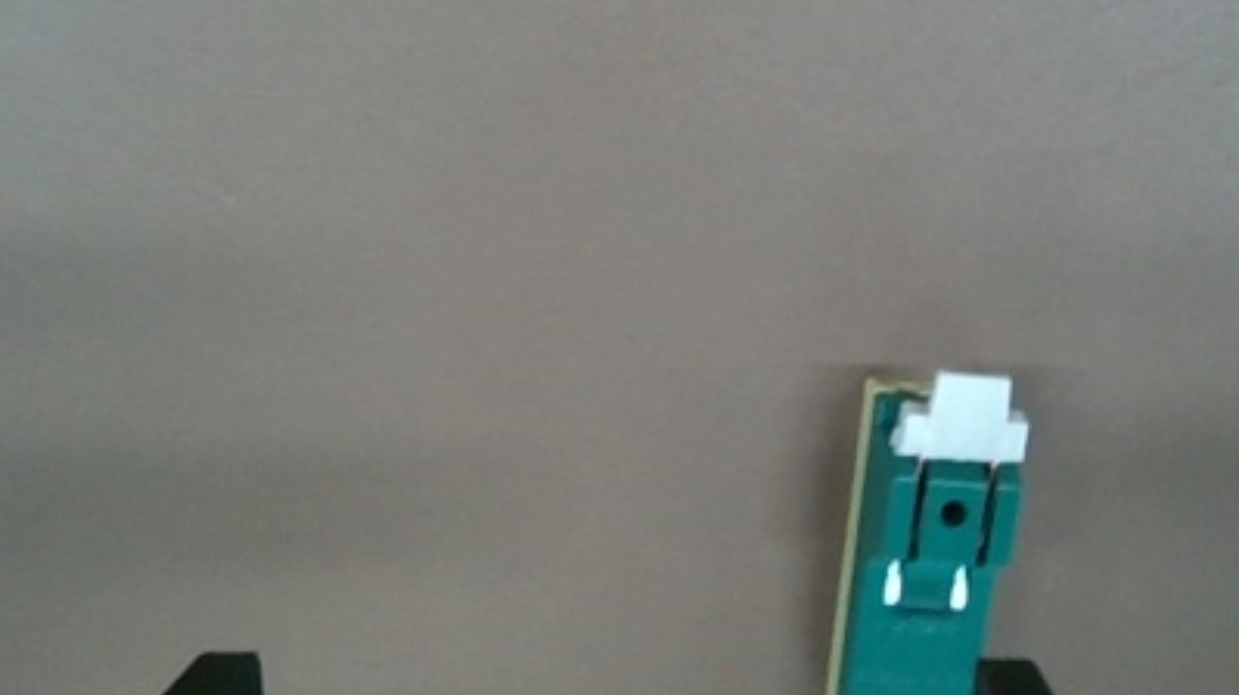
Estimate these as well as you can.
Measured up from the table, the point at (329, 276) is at 0.0 inches.
